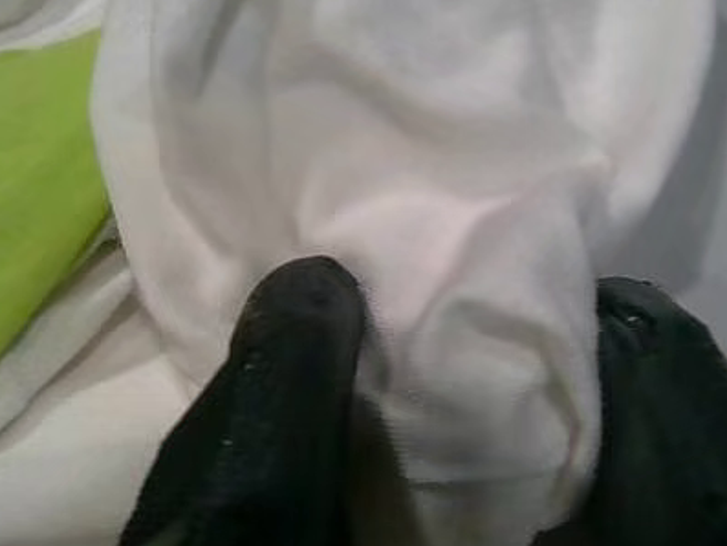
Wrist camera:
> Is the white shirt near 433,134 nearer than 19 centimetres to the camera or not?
Yes
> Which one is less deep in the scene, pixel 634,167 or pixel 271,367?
Pixel 271,367
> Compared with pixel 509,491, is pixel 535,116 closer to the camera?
No
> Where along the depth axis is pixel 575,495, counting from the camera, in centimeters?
7.8 centimetres
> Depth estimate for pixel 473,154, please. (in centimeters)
10.1 centimetres
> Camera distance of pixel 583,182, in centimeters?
10.0 centimetres
